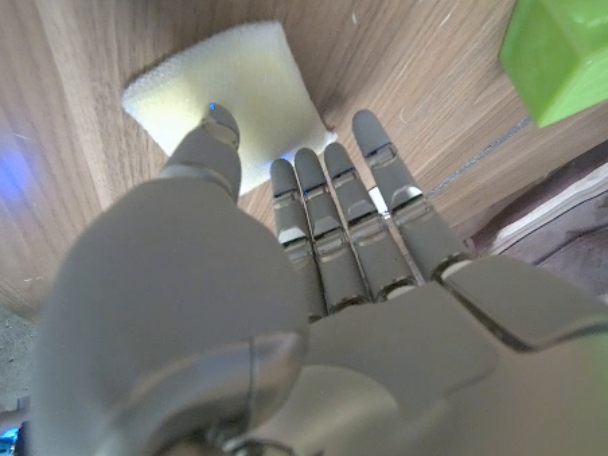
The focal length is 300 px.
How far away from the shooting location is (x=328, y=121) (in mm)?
202

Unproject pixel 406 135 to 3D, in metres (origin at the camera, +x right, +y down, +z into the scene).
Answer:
(0.086, -0.071, 0.245)

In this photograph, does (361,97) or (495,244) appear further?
(495,244)

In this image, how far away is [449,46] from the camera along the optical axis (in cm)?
17.1

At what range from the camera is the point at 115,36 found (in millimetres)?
122

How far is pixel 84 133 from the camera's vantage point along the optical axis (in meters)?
0.159

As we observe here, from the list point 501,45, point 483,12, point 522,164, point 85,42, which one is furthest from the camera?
point 522,164

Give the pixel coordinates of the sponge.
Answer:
(245,102)

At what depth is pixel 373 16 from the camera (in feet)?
0.466

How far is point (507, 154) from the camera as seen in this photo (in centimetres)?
35.1

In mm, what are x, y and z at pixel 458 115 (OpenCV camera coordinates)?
(128, -86, 240)

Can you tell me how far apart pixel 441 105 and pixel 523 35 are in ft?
0.216

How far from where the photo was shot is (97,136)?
6.37 inches

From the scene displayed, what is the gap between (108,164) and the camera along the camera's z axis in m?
0.183

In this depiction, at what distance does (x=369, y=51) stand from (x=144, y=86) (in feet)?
0.360

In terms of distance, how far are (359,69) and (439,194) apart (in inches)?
11.50

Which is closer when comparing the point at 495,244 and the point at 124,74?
the point at 124,74

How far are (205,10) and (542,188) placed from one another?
1.929 ft
